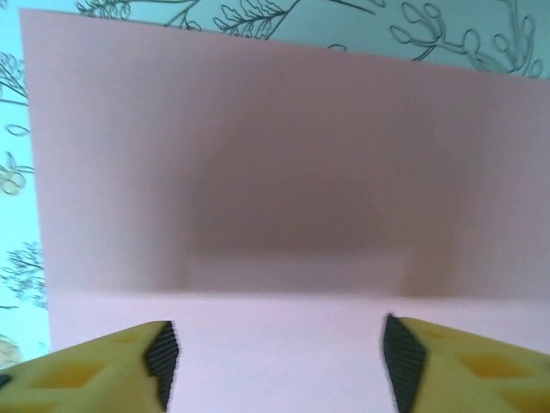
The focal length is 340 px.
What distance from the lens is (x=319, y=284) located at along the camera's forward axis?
109 mm

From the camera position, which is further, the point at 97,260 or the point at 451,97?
the point at 97,260

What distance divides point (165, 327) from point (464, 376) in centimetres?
6.7

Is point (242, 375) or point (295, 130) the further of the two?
point (242, 375)

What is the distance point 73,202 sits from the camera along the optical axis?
10.5cm

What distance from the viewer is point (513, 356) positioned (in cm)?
6.7

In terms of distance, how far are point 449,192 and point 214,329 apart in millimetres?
88

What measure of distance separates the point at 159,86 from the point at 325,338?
0.314ft

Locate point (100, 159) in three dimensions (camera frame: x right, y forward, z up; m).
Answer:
(-0.054, 0.101, 0.014)

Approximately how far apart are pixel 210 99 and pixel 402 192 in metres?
0.06

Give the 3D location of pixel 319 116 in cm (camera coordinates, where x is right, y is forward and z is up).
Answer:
(1.2, 9.3, 2.5)

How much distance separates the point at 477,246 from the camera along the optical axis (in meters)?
0.10

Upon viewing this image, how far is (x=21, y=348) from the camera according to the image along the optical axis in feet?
0.41

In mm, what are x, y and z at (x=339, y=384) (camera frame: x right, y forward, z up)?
(23, 121, -64)

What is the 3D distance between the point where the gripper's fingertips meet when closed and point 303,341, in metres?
0.03

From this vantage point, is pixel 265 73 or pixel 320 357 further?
pixel 320 357

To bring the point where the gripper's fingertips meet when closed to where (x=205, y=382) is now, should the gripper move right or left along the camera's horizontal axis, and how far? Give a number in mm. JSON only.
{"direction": "left", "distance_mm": 28}

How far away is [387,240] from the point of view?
103 millimetres

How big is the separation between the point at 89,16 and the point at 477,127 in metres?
0.11

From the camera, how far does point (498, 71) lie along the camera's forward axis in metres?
0.09

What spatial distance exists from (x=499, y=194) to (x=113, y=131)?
4.50 inches

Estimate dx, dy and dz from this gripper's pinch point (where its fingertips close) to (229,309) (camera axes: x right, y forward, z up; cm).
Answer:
(-1.7, 2.0, 0.1)

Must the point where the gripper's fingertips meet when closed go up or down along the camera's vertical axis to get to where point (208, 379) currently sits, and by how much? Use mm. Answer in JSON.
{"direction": "down", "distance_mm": 29}

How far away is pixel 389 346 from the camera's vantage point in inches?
3.56

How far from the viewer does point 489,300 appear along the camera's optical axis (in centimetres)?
10.7
